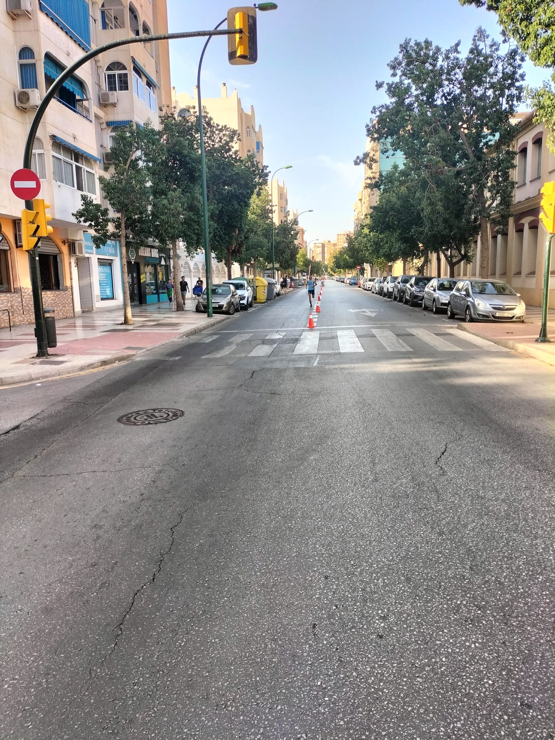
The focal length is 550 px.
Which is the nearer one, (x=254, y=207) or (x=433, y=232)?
(x=433, y=232)

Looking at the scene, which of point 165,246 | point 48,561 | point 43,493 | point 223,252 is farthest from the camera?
point 223,252

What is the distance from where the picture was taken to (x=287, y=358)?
11.6 m

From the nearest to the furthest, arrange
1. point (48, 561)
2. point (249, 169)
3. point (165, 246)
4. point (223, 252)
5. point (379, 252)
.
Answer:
point (48, 561) < point (165, 246) < point (249, 169) < point (223, 252) < point (379, 252)

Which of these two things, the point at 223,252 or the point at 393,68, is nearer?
the point at 393,68

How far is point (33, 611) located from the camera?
2.96 meters

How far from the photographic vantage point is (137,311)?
28.2 metres

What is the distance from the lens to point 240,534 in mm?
3758

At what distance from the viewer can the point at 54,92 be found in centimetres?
1134

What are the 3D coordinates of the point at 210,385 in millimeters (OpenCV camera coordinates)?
(-1104, 254, 9148)

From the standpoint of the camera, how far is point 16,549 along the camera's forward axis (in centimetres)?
368

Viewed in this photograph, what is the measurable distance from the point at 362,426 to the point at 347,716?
4247 millimetres

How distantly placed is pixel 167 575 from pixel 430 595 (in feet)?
4.91

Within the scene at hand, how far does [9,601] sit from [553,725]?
2.71 meters

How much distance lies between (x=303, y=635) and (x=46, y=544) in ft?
6.51

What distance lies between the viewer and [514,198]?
28.8m

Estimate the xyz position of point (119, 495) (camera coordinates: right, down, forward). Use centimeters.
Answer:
(-130, 103, 455)

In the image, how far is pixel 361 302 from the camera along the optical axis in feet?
109

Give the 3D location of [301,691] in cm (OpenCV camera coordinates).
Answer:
(10, 135, 233)

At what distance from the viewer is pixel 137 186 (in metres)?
19.4

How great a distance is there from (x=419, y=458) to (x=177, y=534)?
247 cm

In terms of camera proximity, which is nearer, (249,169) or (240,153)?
(249,169)

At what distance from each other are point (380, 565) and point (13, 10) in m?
23.8
